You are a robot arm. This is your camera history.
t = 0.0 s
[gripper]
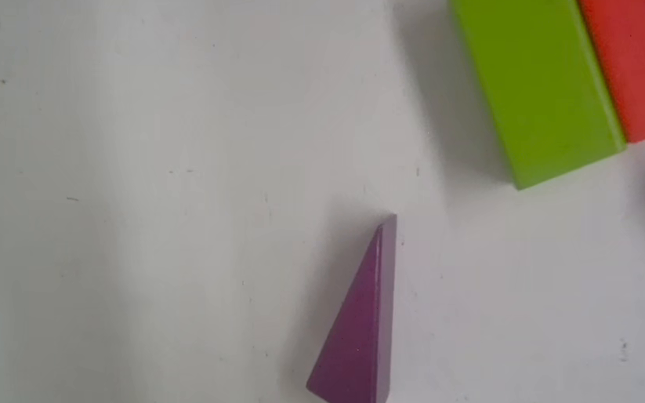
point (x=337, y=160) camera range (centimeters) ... 20
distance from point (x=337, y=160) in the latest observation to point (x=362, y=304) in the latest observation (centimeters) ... 5
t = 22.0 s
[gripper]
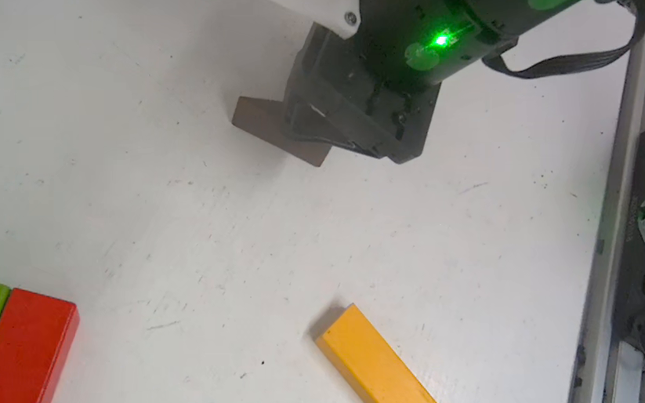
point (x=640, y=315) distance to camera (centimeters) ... 39
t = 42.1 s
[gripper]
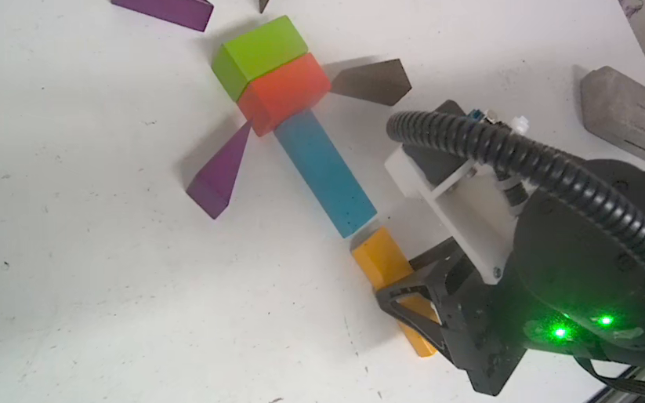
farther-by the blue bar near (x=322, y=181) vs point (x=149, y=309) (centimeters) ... 7
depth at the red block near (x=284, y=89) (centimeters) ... 37
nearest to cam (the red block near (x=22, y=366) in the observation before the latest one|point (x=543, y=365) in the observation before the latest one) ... red block near (x=22, y=366) in the observation before the latest one
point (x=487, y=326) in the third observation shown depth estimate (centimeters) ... 29
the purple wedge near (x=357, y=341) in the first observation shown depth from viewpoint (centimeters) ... 17
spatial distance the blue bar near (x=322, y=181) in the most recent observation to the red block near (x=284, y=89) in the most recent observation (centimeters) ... 7
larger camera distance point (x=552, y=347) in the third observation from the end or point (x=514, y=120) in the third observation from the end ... point (x=552, y=347) in the third observation from the end
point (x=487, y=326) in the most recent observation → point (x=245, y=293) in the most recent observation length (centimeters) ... 15
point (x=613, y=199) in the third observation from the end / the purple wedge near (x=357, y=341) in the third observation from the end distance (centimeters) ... 9
